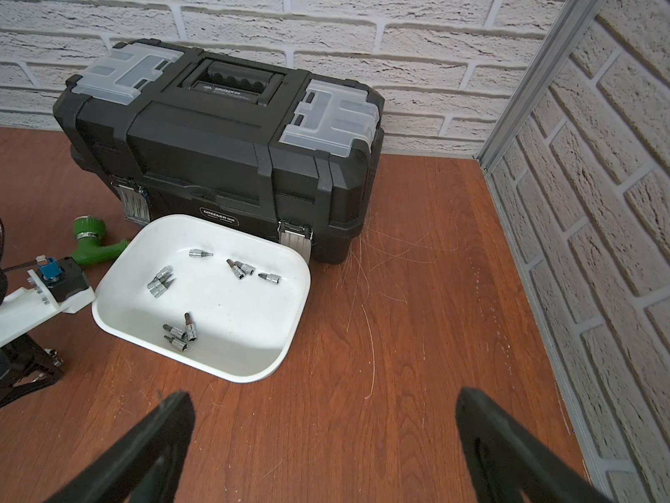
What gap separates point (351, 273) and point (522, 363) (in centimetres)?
25.8

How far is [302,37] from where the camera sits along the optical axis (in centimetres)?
45.7

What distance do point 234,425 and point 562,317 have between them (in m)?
0.481

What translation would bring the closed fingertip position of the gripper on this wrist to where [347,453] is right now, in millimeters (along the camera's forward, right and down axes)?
(229, 16, 165)

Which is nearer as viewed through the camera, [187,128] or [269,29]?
[187,128]

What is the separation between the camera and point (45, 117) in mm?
566

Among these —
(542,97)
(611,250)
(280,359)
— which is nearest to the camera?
(280,359)

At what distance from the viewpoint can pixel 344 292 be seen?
420 millimetres

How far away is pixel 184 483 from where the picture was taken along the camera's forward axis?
0.298 meters

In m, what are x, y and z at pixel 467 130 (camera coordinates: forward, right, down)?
(0.579, 0.268, -0.231)

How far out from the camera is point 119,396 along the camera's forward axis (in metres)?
0.330

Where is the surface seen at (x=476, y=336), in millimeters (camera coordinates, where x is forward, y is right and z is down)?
(404, 197, 111)

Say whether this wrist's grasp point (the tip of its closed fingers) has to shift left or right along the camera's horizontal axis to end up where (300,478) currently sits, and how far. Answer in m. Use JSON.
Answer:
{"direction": "left", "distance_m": 0.036}

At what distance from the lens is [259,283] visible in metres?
0.411

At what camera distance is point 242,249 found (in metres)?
0.400

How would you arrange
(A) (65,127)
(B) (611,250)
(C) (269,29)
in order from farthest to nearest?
(C) (269,29), (B) (611,250), (A) (65,127)

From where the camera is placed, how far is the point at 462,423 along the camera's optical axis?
92 millimetres

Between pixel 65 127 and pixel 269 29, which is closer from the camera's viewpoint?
pixel 65 127

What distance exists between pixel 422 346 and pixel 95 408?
0.408m

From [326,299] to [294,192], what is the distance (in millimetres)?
159

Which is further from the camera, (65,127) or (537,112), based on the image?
(537,112)

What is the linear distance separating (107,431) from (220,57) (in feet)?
1.536

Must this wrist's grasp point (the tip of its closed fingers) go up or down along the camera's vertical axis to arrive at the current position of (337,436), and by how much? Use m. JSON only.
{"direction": "down", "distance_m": 0.151}

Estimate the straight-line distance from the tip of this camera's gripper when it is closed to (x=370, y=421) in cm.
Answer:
28.7

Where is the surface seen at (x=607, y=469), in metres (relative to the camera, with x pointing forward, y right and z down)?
(0.364, 0.337, 0.251)

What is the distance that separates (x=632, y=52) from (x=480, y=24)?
0.191 meters

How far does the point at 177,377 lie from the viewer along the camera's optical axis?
0.346 meters
